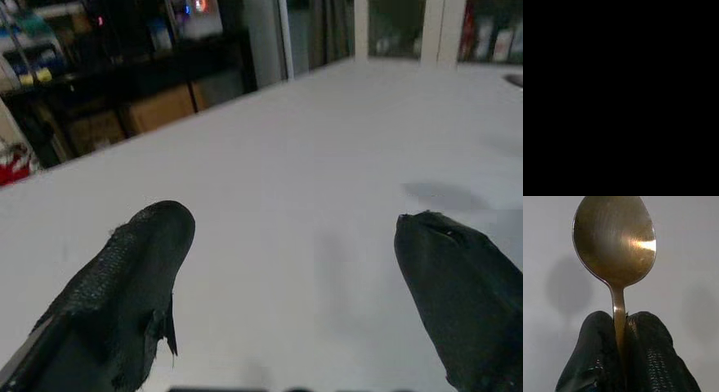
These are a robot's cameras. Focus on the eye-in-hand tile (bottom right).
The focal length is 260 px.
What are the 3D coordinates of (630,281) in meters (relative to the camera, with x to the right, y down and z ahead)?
(0.004, -0.006, 0.122)

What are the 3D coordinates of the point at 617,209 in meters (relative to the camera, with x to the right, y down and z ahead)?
(-0.002, -0.041, 0.127)

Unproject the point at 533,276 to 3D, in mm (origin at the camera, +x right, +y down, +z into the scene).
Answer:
(-78, -15, 227)

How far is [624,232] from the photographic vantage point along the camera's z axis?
4.96 inches

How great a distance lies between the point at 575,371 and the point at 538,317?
152mm

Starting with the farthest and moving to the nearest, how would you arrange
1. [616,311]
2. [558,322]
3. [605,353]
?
[558,322] > [616,311] > [605,353]

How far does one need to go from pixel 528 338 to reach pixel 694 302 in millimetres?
167

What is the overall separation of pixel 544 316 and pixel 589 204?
11.5 cm

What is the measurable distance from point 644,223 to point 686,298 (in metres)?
0.156

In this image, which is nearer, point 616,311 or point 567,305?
point 616,311

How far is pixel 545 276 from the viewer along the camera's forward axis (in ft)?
0.757

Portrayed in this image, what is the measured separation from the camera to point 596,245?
0.399 feet

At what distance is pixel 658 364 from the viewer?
0.224 ft

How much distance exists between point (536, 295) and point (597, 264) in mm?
115

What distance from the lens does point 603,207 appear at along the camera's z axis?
12.6 cm

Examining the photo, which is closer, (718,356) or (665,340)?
(665,340)

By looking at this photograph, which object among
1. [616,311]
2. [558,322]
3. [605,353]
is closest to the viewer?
[605,353]

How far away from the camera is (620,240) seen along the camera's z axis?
125 millimetres

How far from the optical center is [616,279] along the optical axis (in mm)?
121

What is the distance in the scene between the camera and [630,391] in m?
0.069

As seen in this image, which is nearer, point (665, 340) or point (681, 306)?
point (665, 340)

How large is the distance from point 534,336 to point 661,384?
15.4cm

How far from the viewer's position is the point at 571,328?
8.38 inches
